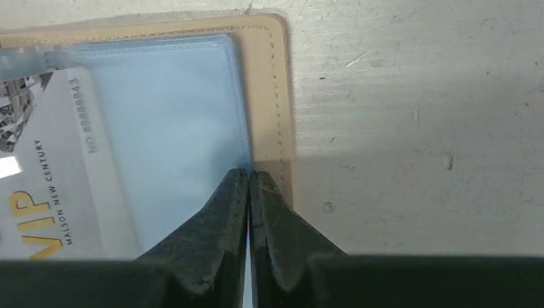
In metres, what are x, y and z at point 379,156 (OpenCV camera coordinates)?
(0.031, 0.000, 0.142)

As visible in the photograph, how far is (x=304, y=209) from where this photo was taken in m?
0.15

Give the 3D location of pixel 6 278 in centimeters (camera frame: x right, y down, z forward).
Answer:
(-1.8, 0.8, 3.2)

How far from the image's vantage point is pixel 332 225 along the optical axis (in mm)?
154

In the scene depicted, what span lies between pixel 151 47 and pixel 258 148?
0.04 metres

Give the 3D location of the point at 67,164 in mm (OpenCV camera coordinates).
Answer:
(-66, 3, 153)

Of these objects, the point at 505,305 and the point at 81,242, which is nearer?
the point at 505,305

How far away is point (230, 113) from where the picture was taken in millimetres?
145

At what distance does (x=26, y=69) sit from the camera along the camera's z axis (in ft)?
0.53

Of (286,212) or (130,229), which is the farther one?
(130,229)

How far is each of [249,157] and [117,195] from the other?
0.05 metres

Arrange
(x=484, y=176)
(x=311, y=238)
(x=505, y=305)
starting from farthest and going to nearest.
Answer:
1. (x=484, y=176)
2. (x=311, y=238)
3. (x=505, y=305)

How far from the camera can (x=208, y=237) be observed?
9.0cm

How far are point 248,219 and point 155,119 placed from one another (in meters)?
0.05

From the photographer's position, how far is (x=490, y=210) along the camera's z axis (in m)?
0.14

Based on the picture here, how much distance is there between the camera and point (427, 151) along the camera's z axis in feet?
0.45

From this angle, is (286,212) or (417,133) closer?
(286,212)

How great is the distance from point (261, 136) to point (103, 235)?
0.07 meters

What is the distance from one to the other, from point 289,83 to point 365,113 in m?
0.02

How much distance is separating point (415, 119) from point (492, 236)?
0.04m

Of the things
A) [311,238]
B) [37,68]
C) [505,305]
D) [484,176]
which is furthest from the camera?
[37,68]

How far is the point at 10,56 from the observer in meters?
0.16

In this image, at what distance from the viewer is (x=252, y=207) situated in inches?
4.51
